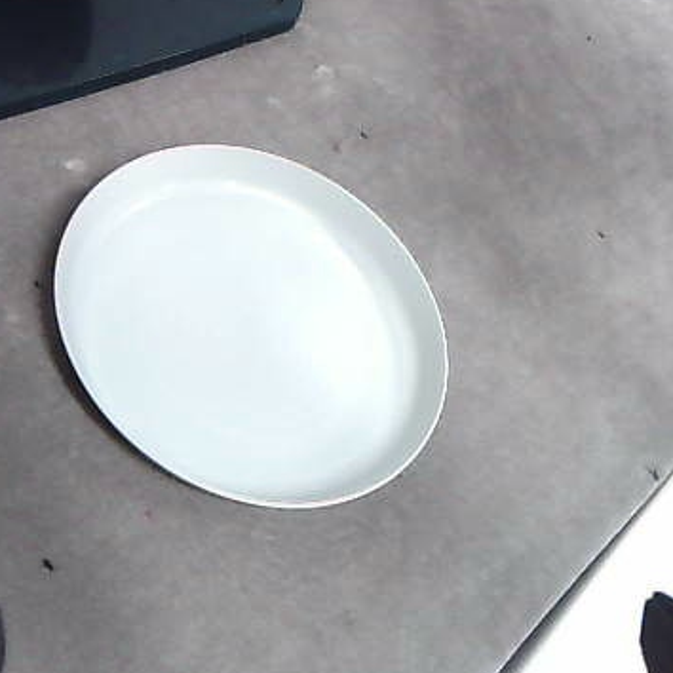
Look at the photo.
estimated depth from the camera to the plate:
40.3 cm
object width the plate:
18.6 cm
